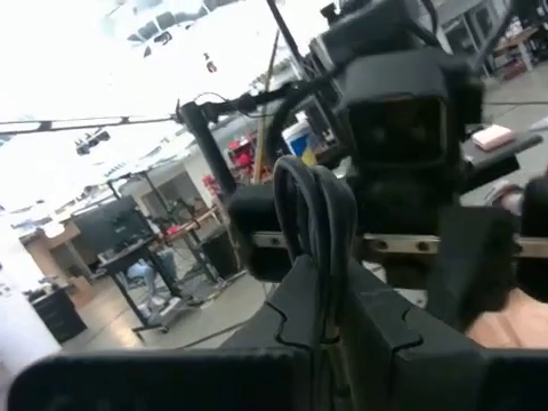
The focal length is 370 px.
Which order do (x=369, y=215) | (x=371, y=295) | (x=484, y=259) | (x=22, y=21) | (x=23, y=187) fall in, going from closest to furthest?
(x=371, y=295) < (x=484, y=259) < (x=369, y=215) < (x=22, y=21) < (x=23, y=187)

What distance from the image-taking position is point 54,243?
4613 millimetres

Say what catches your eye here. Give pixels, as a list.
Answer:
- thin black cable (314,211)

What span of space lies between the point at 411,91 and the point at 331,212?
3.70 inches

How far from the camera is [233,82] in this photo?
4084 mm

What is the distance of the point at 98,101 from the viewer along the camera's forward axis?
3924 millimetres

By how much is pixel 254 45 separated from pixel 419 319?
4271mm

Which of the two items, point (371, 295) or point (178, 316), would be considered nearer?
point (371, 295)

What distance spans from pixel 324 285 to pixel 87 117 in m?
4.40

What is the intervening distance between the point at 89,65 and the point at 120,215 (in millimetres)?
1565

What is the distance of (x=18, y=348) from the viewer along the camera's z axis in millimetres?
4045

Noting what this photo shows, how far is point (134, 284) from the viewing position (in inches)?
142.34

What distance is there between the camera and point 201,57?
13.150 ft

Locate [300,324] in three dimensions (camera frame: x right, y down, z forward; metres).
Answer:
(0.005, 0.021, 0.065)

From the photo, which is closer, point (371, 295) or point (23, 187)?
point (371, 295)

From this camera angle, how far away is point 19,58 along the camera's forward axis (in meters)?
3.43

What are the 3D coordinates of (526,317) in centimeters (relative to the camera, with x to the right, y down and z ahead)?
(26.7, 11.9, 37.1)

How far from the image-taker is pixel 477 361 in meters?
0.04
